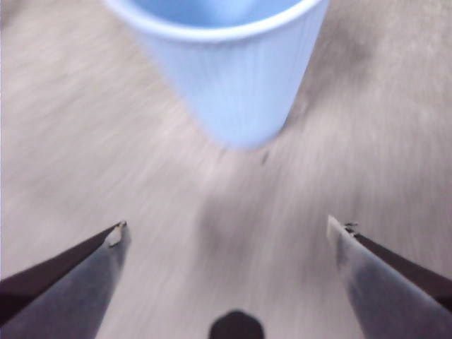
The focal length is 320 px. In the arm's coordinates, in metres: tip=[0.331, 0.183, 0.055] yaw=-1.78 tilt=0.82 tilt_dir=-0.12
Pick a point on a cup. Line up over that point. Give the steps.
Cup: pixel (233, 56)
Where the gripper would land: (237, 249)
Offset right in the picture ≈ 0.005 m
Offset up in the picture ≈ 0.036 m
Picture right, in the arm's axes = (cos(yaw), sin(yaw)) = (cos(-1.78), sin(-1.78)) = (-0.208, -0.978)
Picture up, in the arm's axes = (-sin(yaw), cos(yaw)) = (0.978, -0.208)
Move = offset right * picture right + offset up * picture up = 0.005 * (-0.208, -0.978) + 0.036 * (0.978, -0.208) = (0.034, -0.012) m
New position = tip + move = (0.331, 0.183) + (0.034, -0.012) = (0.365, 0.171) m
Length of the move = sqrt(0.034^2 + (-0.012)^2) = 0.036 m
Lined up to begin with (within 0.02 m)? 0.036 >= 0.02, so no
